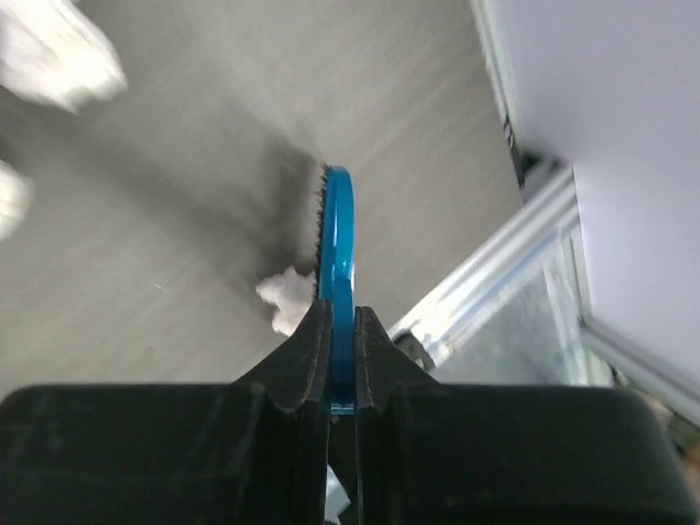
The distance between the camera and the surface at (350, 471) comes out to 34 centimetres.
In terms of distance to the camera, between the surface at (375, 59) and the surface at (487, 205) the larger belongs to the surface at (487, 205).
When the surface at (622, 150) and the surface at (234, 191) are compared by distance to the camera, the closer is the surface at (234, 191).
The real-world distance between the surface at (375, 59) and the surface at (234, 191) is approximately 11 centimetres.
